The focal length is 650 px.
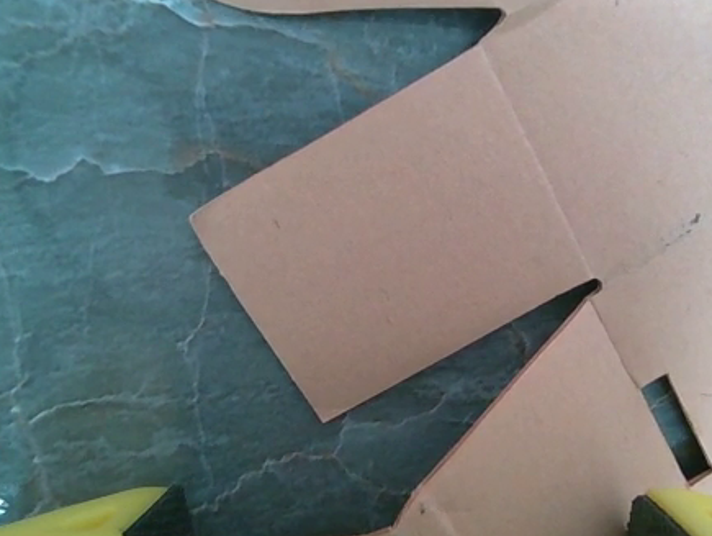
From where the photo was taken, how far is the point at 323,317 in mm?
93

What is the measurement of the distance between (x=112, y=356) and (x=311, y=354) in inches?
1.08

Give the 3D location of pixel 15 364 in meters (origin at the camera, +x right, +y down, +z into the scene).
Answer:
(-0.046, 0.013, 0.089)

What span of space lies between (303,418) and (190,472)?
0.02m

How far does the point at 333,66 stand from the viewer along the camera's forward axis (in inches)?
3.44

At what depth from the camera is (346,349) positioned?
94mm

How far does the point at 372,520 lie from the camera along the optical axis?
9.9 cm

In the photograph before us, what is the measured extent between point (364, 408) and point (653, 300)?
4.6cm

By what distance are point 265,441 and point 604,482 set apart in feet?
0.17

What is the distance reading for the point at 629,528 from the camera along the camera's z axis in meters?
0.09

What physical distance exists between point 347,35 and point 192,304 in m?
0.04

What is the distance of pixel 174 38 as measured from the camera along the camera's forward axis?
8.5cm

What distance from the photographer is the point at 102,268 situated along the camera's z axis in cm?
8.9

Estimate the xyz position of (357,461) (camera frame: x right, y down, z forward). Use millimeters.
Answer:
(0, 29, 97)

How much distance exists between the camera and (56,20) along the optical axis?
8.3 centimetres

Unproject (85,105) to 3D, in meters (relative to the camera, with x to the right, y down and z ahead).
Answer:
(-0.034, -0.021, 0.085)

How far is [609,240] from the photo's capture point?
9.1 centimetres

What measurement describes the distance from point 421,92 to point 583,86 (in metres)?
0.02
